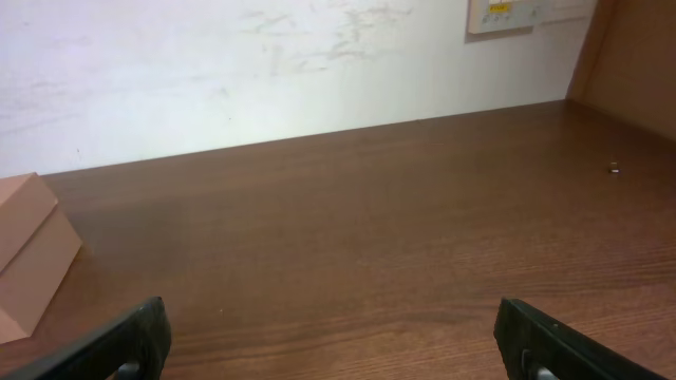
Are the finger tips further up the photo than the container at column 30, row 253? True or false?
False
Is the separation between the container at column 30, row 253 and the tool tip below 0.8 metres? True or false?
True
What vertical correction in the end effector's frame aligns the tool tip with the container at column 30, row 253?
0.122 metres down
